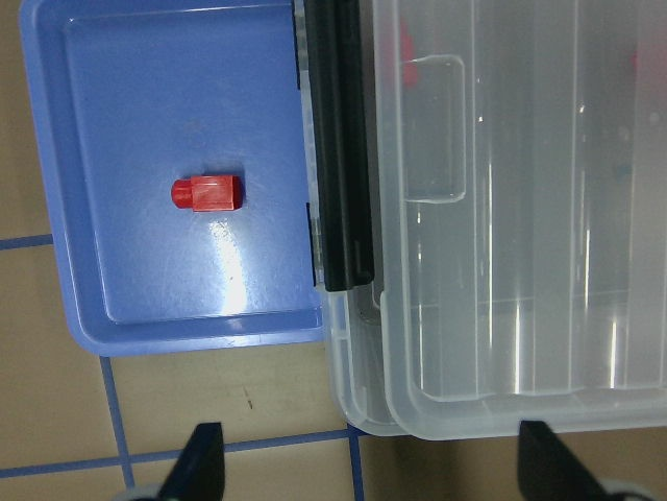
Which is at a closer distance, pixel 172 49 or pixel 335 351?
pixel 335 351

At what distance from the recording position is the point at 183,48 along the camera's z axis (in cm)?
43.3

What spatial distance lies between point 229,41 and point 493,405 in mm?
371

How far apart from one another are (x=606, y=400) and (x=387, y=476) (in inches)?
10.53

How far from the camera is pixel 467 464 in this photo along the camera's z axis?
50.8cm

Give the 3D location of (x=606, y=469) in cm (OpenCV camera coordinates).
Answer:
(28.8, 23.5, 51.4)

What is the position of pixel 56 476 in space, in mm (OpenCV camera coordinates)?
(-292, 235, 498)

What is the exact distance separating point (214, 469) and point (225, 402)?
1.237 ft

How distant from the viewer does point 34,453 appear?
493mm

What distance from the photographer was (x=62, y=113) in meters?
0.429

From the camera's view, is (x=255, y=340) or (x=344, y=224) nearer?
(x=344, y=224)

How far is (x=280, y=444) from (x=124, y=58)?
401 mm

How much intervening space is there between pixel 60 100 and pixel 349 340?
0.341m

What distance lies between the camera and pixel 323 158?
285 mm

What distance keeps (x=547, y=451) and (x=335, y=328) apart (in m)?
0.188

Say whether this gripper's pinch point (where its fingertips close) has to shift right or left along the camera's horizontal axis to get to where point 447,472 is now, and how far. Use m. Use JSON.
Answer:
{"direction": "right", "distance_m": 0.104}

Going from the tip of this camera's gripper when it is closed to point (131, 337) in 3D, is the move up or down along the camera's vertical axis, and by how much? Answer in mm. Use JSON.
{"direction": "down", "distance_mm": 25}

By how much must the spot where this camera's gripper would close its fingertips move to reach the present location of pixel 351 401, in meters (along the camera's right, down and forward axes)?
(-0.003, 0.038, 0.148)

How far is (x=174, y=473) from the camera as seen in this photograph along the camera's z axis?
11.5 cm

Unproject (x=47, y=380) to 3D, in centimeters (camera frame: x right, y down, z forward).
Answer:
(-29.1, 13.0, 48.1)

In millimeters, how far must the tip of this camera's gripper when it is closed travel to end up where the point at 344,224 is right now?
151

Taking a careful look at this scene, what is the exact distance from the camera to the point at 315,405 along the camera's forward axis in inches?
19.41

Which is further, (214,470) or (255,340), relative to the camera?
(255,340)

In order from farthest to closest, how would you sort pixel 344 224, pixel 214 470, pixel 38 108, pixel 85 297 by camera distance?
pixel 85 297
pixel 38 108
pixel 344 224
pixel 214 470

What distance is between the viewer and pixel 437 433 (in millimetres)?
305

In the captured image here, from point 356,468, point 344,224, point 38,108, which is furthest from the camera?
point 356,468

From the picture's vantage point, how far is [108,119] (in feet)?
1.449
